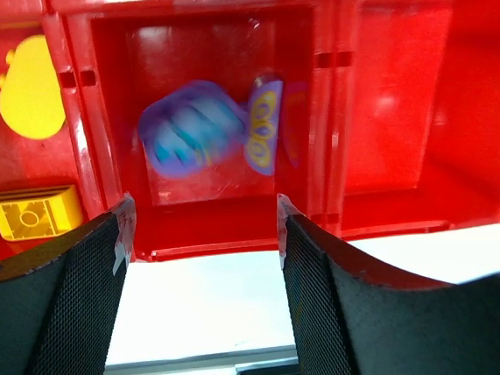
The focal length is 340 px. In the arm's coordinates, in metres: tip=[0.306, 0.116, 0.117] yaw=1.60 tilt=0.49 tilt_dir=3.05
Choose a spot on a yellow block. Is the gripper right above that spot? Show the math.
Yellow block: pixel (39, 213)
Where the gripper would land: (203, 153)
Error right in the picture ≈ -0.120 m
Error up in the picture ≈ -0.052 m
Picture right, in the arm's axes = (cos(yaw), sin(yaw)) = (cos(1.60), sin(1.60)) = (-0.029, 1.000)
Picture up, in the arm's axes = (-sin(yaw), cos(yaw)) = (-1.000, -0.029)
Move = error right · picture right + error up · picture up = -0.120 · (-0.029, 1.000) + (-0.052) · (-1.000, -0.029) = (0.055, -0.118) m
Goal = tip + move = (0.306, 0.116) + (0.055, -0.118) = (0.361, -0.002) m
Distance to move = √(0.055² + (-0.118)²) = 0.130 m
Lined up (within 0.02 m)? 0.130 ≥ 0.02, so no
